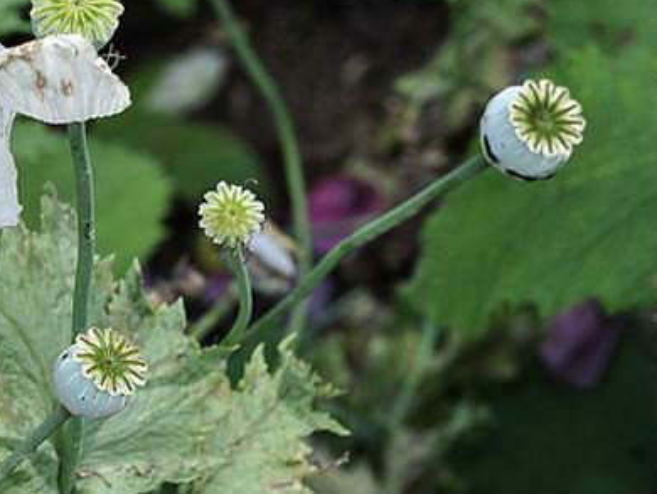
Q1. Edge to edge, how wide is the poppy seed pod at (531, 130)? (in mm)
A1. Close to 29 mm.

